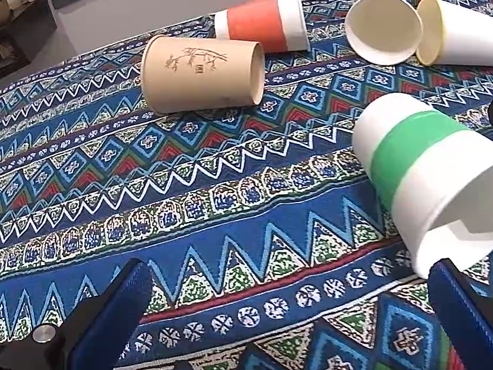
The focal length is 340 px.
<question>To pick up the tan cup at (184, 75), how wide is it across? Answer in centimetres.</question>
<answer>It measures about 5.5 cm.</answer>
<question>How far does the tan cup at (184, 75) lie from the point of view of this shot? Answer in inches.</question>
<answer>The depth is 9.5 in.</answer>
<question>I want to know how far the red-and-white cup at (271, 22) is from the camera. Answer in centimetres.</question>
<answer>Roughly 31.2 cm.</answer>
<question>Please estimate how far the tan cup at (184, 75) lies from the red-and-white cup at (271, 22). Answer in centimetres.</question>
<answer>Roughly 11.8 cm in a straight line.</answer>
